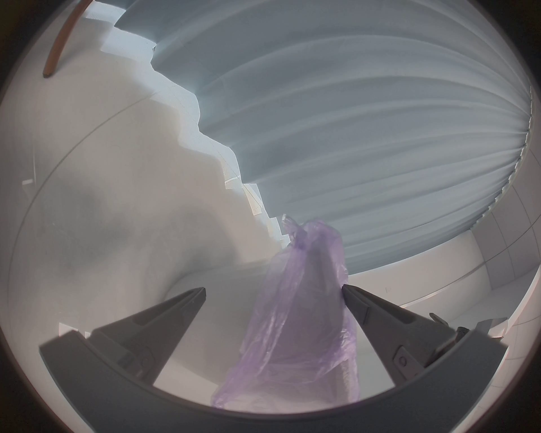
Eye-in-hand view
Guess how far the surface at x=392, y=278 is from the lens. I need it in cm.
147 centimeters

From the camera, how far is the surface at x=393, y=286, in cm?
143 centimeters

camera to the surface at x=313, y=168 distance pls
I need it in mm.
521 millimeters

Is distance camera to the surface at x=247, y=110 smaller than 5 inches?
no

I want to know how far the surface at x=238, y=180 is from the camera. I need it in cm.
53 centimeters

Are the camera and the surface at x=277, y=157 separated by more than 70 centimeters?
no

